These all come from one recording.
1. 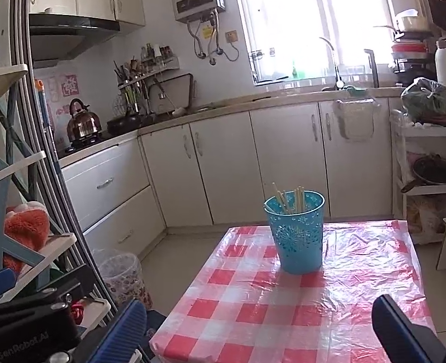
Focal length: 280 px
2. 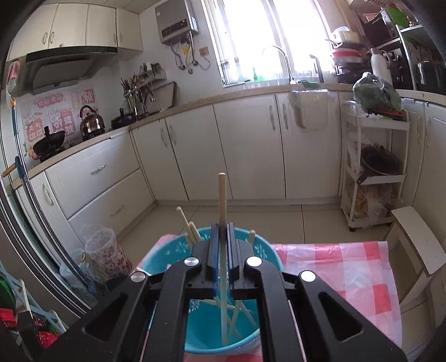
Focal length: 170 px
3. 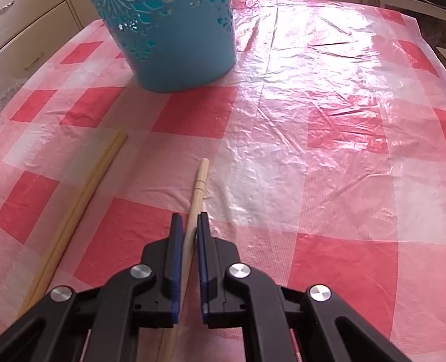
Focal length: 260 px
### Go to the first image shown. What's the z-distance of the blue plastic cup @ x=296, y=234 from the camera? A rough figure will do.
About 54 cm.

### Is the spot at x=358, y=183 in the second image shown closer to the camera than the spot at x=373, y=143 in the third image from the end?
Yes.

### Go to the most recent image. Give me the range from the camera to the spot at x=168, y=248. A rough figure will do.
About 9 cm.

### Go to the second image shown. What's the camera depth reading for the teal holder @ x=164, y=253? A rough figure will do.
About 17 cm.

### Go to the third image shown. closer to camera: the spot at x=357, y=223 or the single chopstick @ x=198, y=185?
The spot at x=357, y=223.

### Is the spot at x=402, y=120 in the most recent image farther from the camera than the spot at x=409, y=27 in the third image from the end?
No.

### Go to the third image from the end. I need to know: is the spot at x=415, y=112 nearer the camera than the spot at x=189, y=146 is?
Yes.

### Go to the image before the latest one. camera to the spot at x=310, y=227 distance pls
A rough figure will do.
About 89 cm.

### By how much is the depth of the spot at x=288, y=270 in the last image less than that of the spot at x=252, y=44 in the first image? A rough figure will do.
176 cm.

